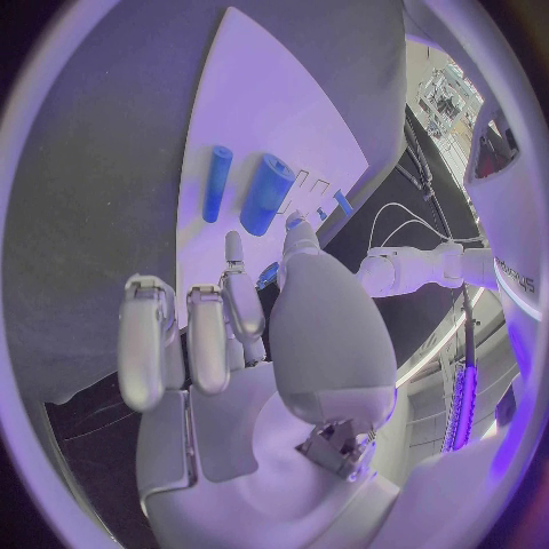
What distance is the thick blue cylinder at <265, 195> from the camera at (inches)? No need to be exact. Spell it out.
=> Five inches
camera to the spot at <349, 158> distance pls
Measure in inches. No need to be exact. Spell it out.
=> Eight inches
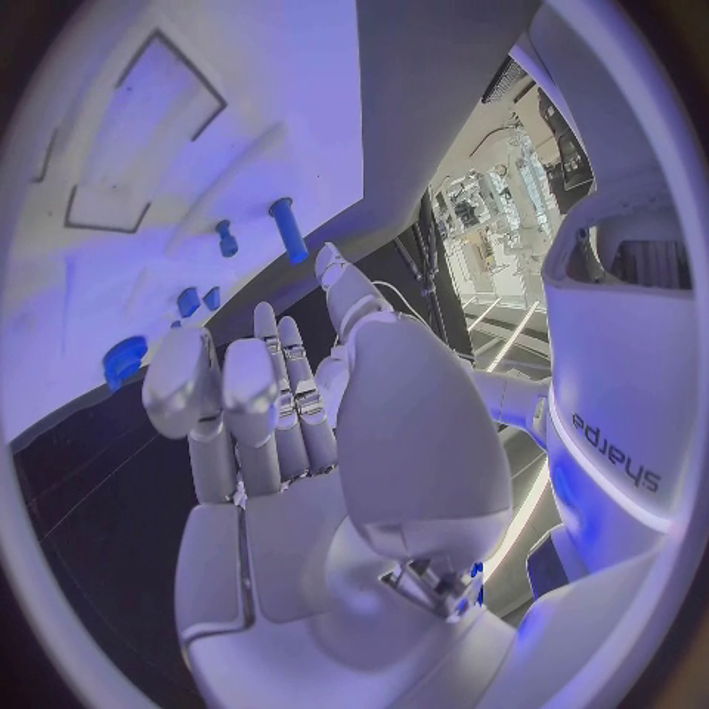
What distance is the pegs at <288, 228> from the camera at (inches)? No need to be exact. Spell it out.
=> Six inches
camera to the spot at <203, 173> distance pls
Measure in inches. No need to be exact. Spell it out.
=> Three inches
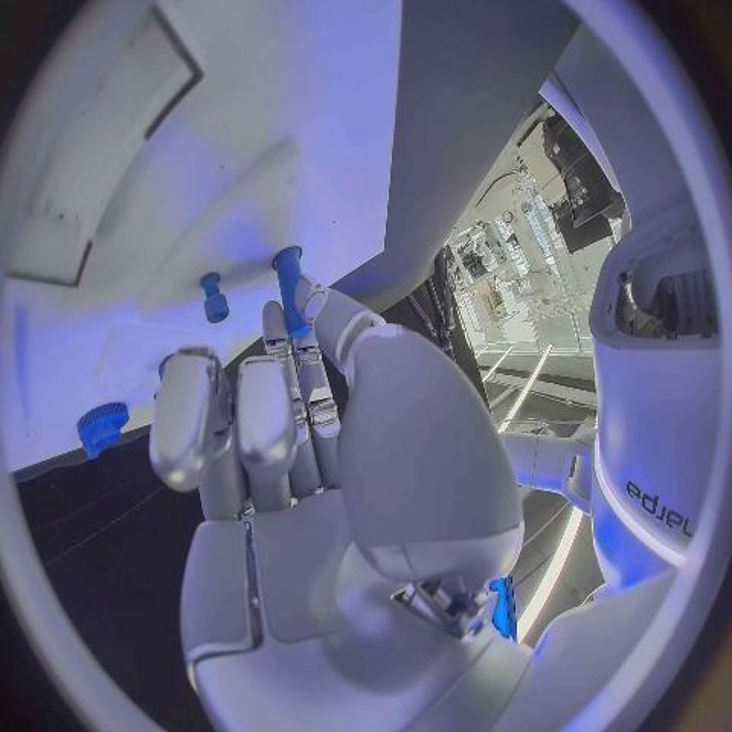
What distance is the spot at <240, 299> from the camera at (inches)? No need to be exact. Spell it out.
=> Five inches
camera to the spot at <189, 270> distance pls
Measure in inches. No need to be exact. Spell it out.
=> Three inches
